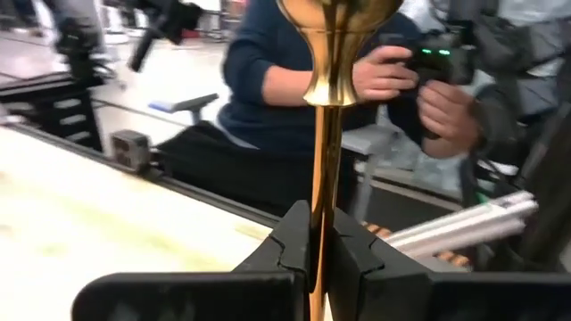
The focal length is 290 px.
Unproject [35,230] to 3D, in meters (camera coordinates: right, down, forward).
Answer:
(-0.287, 0.076, 0.325)

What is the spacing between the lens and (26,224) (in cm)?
33.2

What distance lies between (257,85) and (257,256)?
53.9 centimetres

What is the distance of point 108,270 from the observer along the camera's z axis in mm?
289

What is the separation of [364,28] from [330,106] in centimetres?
1.9

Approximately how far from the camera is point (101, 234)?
13.09 inches

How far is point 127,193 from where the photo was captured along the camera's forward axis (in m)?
0.407

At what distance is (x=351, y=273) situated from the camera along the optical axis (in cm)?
6.6

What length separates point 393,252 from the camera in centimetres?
6.7

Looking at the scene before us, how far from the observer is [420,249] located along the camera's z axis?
0.829ft

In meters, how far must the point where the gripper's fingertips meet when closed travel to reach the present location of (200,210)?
0.313

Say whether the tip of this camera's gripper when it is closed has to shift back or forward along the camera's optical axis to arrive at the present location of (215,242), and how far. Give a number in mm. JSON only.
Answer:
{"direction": "forward", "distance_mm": 234}

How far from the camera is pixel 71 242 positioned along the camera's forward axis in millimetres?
315

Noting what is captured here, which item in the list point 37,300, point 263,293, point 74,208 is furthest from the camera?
point 74,208

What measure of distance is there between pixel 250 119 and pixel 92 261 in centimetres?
39.2

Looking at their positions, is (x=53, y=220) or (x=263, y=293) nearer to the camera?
(x=263, y=293)

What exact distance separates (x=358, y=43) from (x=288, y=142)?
54.0cm

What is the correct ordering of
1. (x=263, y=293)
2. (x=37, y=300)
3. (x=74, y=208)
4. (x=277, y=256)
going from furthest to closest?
(x=74, y=208) > (x=37, y=300) > (x=277, y=256) > (x=263, y=293)

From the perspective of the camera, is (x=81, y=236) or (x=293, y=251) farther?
(x=81, y=236)

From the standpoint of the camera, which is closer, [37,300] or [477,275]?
[477,275]

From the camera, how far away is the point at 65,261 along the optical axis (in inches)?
11.54

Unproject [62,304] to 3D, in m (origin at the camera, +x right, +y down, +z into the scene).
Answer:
(-0.199, 0.125, 0.252)

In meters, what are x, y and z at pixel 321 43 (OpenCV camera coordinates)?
(0.008, -0.028, 0.066)

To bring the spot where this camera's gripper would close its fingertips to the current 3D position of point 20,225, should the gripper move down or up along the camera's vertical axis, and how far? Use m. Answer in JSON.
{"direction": "down", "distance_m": 0.052}

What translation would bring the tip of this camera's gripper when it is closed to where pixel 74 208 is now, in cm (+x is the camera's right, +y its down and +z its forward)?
(-28.3, 3.8, 25.6)

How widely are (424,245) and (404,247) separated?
0.018m

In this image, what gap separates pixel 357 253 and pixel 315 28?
5.2cm
